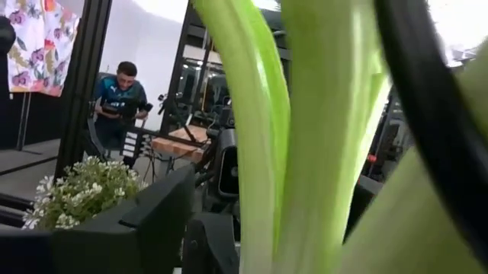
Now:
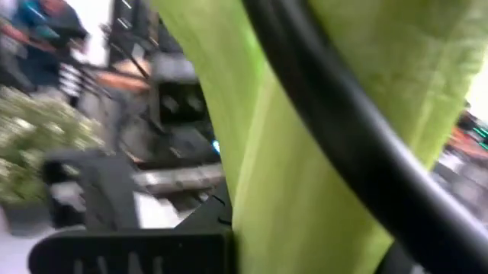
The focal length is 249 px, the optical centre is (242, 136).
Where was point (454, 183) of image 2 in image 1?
out of view
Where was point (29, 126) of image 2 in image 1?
[97, 188]
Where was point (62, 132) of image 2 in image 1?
[122, 194]
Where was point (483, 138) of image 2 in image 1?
out of view
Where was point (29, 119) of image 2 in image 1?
[98, 181]
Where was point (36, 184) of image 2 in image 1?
hidden
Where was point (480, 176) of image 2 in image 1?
out of view
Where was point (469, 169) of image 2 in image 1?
out of view
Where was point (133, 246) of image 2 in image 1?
on the gripper
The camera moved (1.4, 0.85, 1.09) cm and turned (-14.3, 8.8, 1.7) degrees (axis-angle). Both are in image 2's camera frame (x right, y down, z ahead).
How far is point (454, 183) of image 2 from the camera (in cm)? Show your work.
Same point in image 1: out of view, so can't triangulate
Depth by eye ≈ 276.5 cm
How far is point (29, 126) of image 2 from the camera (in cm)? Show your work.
Same point in image 1: (97, 188)
Lens distortion: small
Without the rotation = (97, 188) rotated by (14.3, -8.8, -1.7) degrees = (46, 132)
Parallax in x = 46 − 29 = 17 px
Pixels from centre = 46 − 242 = -196 px
Depth = (focal length × move right − pixels from centre × move ahead) ÷ parallax = (249 × 1.4 − (-196) × 1.09) ÷ 17 = (348.6 − (-213.64)) ÷ 17 = 562.24 ÷ 17 = 33.1 cm
